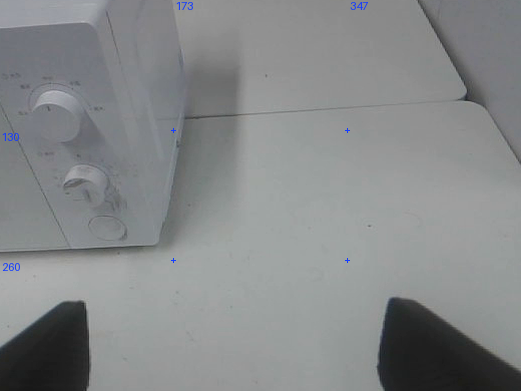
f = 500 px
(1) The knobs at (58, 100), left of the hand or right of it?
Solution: left
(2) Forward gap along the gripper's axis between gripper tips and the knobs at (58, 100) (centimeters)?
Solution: approx. 28.1 cm
